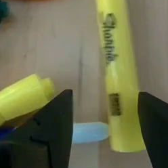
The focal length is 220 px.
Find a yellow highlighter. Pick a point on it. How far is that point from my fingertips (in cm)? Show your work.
Where the fingertips would meet: pixel (108, 100), depth ~ 11.0 cm
Yellow highlighter: pixel (113, 47), depth ~ 11.6 cm
Forward = object depth - fingertip depth = 11.6 - 11.0 = 0.6 cm
Right of the fingertips ~ 0.3 cm
Down from the fingertips ~ -2.7 cm
Straight-line distance = sqrt(forward**2 + right**2 + down**2) = sqrt(0.6**2 + 0.3**2 + (-2.7)**2) = 2.8 cm
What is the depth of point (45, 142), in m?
0.060
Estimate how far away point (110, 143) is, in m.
0.124
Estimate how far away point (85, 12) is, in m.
0.135
